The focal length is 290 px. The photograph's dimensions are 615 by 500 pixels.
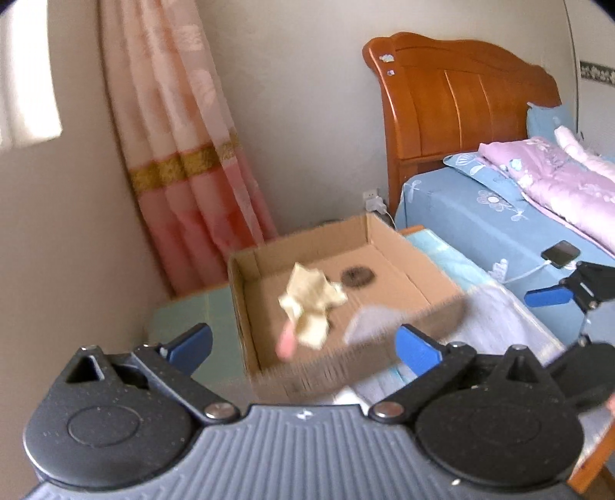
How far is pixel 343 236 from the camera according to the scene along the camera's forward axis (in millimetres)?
503

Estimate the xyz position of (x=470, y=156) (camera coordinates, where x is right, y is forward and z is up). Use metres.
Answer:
(0.703, 1.006, 0.431)

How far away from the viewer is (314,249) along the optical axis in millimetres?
496

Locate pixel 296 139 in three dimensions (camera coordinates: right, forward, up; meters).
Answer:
(-0.029, 1.089, 0.481)

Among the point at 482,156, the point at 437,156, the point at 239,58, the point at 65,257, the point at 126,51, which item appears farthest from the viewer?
the point at 437,156

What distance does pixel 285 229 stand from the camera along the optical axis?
1254 mm

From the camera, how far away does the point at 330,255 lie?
1.676 ft

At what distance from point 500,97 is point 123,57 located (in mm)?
1661

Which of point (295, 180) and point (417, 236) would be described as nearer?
point (417, 236)

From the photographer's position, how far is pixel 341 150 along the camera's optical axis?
1168 mm

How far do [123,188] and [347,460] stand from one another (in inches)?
27.69

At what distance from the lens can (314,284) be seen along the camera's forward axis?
1.377 feet

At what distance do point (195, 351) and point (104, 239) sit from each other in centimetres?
43.5

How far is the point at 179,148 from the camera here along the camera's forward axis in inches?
23.91

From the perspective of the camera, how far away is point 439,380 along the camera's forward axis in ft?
0.234

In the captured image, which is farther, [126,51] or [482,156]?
[482,156]

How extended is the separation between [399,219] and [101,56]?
1227 mm

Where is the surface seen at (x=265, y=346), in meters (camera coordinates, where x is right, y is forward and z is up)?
(-0.050, 0.358, -0.114)

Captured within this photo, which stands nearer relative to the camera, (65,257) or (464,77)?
(65,257)

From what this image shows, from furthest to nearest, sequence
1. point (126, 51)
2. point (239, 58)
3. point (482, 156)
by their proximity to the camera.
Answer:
point (482, 156) > point (239, 58) > point (126, 51)

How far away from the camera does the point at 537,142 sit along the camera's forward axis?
0.872 metres

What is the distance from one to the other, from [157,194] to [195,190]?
101 mm

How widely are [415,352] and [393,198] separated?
3.935 feet
